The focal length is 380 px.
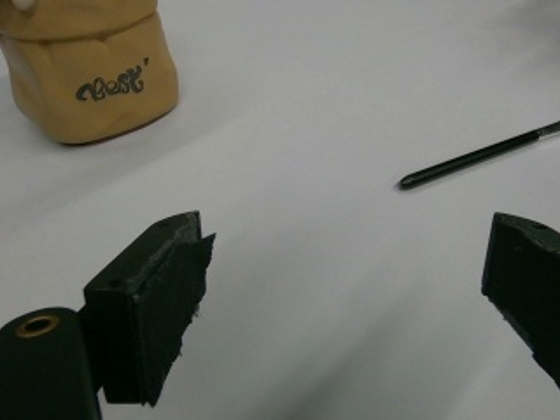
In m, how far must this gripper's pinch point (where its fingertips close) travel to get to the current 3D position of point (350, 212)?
0.09

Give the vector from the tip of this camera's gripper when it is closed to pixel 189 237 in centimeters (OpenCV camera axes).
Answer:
(-4.0, -0.1, -2.3)

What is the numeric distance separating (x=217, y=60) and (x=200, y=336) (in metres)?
0.20

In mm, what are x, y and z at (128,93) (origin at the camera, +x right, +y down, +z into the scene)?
(-79, -62, 208)

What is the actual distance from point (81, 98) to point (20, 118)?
69 millimetres

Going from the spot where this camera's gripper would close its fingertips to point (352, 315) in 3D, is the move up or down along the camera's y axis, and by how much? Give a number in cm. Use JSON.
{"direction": "down", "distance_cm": 3.8}

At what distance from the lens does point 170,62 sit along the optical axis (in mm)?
224

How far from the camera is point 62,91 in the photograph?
0.19 metres

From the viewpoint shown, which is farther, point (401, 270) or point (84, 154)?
point (84, 154)

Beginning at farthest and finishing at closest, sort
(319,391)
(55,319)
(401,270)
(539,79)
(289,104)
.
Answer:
(539,79) > (289,104) > (401,270) > (319,391) > (55,319)

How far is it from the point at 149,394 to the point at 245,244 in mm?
116

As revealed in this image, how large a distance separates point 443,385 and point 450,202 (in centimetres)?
9.7

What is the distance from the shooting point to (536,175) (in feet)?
0.70

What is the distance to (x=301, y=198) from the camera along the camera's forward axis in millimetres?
201

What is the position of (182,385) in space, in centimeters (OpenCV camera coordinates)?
(-3.6, 6.6, 14.6)

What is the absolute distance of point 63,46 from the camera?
0.18 metres

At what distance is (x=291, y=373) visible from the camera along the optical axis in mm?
147

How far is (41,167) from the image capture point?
0.702ft

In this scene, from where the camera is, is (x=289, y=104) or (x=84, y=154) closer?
(x=84, y=154)

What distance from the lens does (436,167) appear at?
8.18 inches

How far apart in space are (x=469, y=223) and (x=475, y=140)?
68mm

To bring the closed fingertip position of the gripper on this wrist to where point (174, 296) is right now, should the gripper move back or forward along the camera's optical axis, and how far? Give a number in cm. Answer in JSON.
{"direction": "back", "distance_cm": 3.4}

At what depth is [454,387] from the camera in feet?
0.47

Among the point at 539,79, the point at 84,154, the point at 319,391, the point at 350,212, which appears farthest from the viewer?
the point at 539,79

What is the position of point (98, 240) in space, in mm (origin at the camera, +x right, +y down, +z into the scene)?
(-84, 14, 186)

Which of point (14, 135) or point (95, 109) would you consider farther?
point (14, 135)

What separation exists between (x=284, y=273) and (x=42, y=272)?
10.6cm
